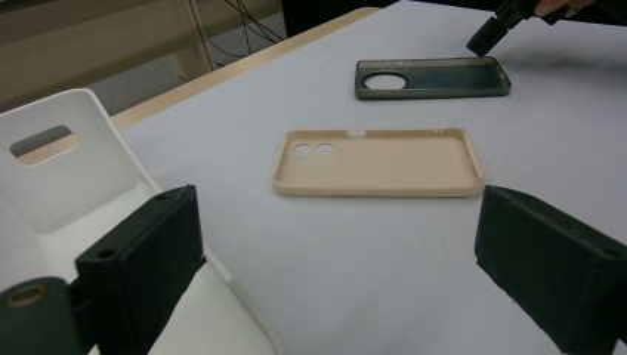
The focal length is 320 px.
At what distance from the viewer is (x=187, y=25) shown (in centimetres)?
155.5

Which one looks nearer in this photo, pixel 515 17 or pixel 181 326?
pixel 181 326

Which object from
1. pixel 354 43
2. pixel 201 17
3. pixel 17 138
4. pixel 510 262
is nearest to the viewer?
pixel 510 262

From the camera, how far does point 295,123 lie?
0.351m

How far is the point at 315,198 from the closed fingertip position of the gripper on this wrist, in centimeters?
15.0

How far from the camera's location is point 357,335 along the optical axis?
0.591 ft

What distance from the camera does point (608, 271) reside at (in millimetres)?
58

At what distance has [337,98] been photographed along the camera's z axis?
0.381 metres

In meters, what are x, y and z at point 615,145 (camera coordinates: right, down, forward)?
(0.259, -0.027, 0.272)

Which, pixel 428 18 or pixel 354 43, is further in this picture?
pixel 428 18

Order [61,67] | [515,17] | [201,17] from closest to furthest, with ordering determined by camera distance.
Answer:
[515,17] → [61,67] → [201,17]

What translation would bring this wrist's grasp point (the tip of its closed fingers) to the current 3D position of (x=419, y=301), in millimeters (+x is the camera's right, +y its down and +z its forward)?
(54, 66, 77)

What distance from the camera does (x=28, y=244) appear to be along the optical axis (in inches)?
9.95

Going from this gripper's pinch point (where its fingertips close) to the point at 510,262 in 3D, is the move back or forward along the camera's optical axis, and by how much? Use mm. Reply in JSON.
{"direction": "back", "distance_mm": 32}

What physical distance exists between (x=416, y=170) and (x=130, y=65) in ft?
5.331

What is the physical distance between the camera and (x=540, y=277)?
0.072 metres

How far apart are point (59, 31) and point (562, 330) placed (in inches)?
67.87

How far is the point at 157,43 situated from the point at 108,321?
174.4cm

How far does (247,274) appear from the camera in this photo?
21.7 centimetres

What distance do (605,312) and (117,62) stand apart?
1.772 meters

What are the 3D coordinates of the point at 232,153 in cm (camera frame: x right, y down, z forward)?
(-8.0, -2.5, 32.2)

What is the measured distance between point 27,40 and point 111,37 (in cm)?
28.6

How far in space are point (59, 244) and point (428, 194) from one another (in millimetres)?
293

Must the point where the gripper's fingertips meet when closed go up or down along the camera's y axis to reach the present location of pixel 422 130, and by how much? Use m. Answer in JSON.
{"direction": "up", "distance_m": 0.052}

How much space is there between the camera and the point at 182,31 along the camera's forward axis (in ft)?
5.107

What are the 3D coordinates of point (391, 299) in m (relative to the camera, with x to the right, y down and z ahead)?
(0.047, 0.074, 0.193)
